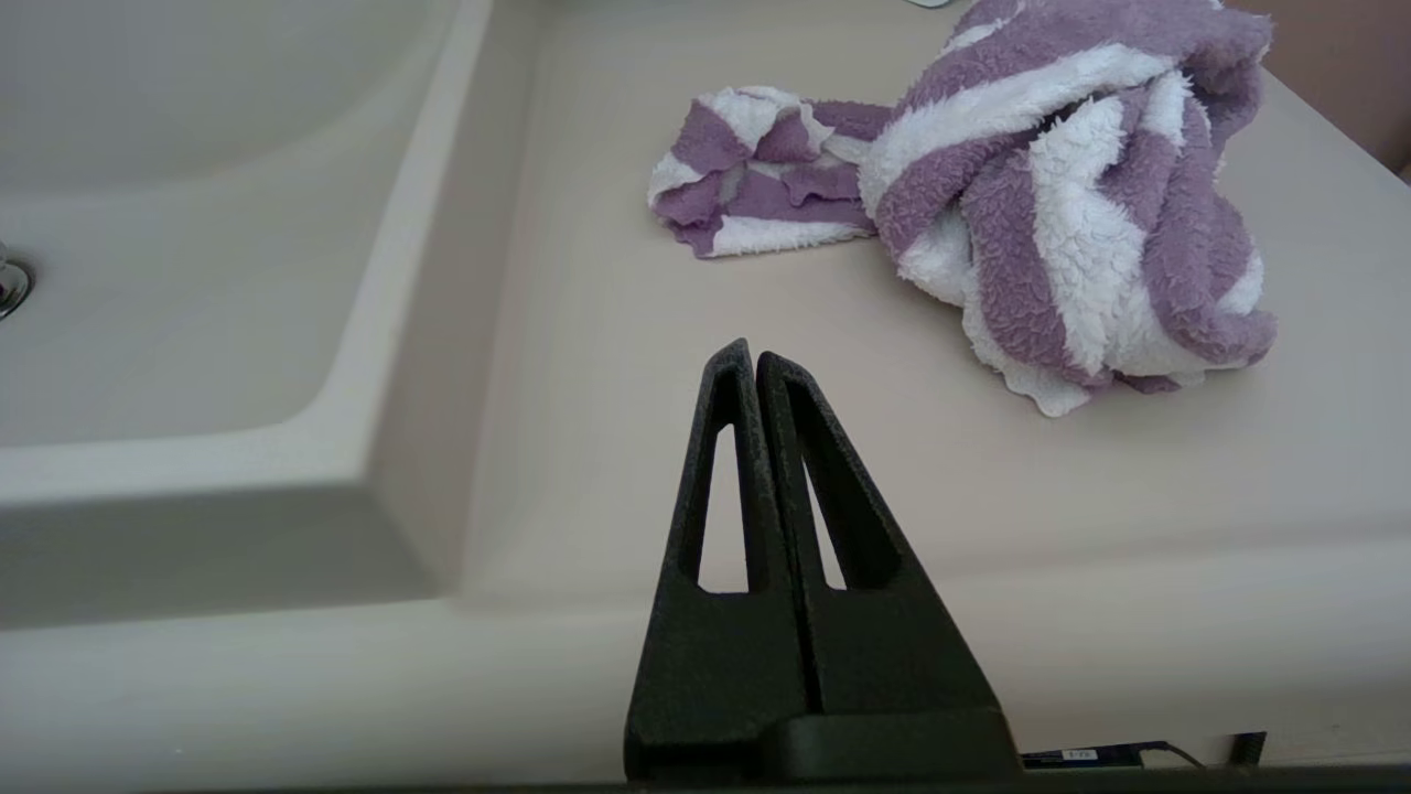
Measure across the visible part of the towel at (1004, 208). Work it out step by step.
True size ≈ 19.1 cm
Endpoints: (654, 213), (1233, 205)
Apparent size = √((1233 − 654)² + (213 − 205)²) = 579 px
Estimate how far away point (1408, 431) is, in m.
0.22
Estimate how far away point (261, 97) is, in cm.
36.5
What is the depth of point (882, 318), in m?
0.26
